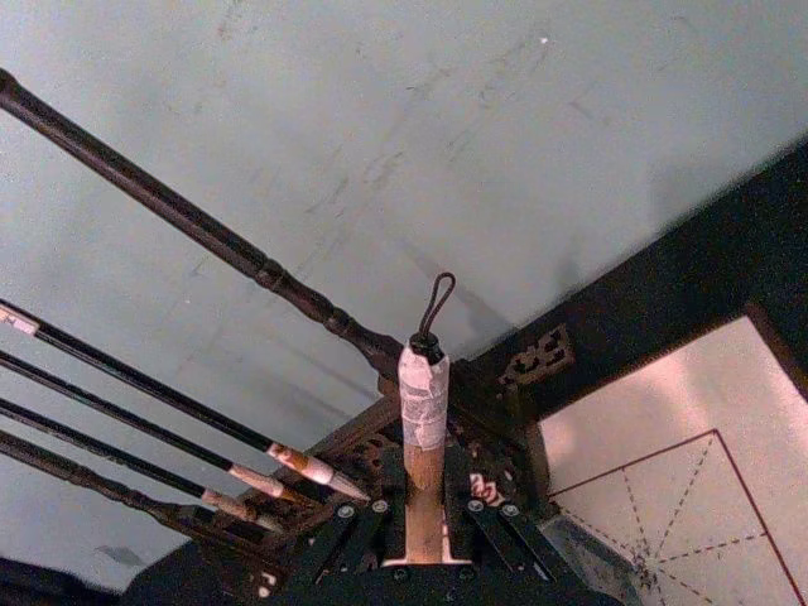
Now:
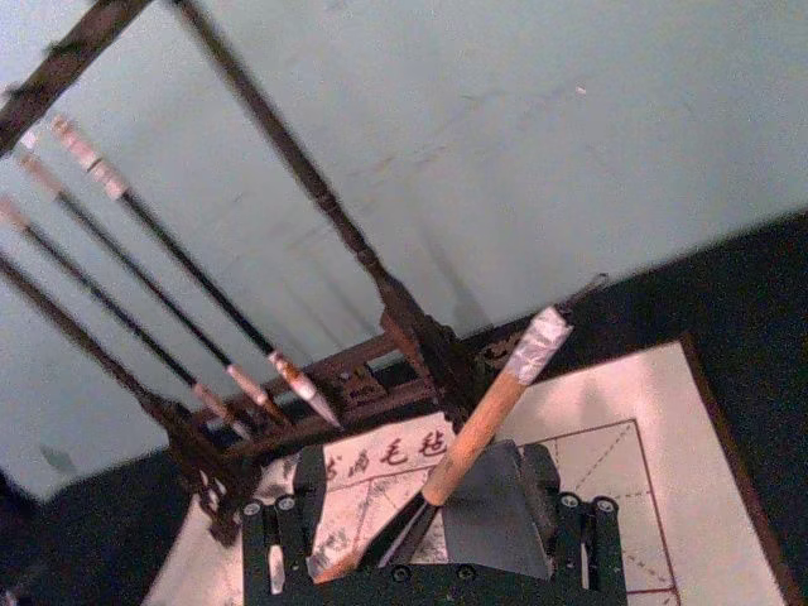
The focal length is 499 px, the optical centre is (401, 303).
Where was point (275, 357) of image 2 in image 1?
[275, 451]
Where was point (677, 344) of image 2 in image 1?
[744, 319]
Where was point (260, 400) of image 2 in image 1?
[276, 493]
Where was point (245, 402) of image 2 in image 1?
[261, 496]
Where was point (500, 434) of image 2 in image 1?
[555, 469]
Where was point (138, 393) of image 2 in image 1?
[150, 511]
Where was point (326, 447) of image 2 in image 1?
hidden
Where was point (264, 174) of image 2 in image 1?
hidden
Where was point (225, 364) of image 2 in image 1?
[224, 467]
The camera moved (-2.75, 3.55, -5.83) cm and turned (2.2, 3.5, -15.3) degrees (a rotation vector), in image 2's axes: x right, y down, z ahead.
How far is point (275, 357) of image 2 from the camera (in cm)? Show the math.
Match in image 1: (275, 451)
Lens distortion: small
Corrected for the turn = (275, 451) rotated by (-2.2, -3.5, 15.3) degrees = (202, 431)
Disparity in y = 431 − 357 = 74 px
Pixels from centre = 431 − 303 = 128 px
Depth = (focal length × move down − pixels from centre × move ahead) / disparity = (499 × 3.55 − 128 × (-5.83)) / 74 = (1771.45 − (-746.24)) / 74 = 2517.69 / 74 = 34.0 cm
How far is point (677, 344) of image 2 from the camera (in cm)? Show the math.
Match in image 1: (744, 319)
Lens distortion: small
Corrected for the turn = (744, 319) rotated by (-2.2, -3.5, 15.3) degrees = (685, 420)
Disparity in y = 420 − 344 = 76 px
Pixels from centre = 420 − 303 = 117 px
Depth = (focal length × move down − pixels from centre × move ahead) / disparity = (499 × 3.55 − 117 × (-5.83)) / 76 = (1771.45 − (-682.11)) / 76 = 2453.56 / 76 = 32.3 cm
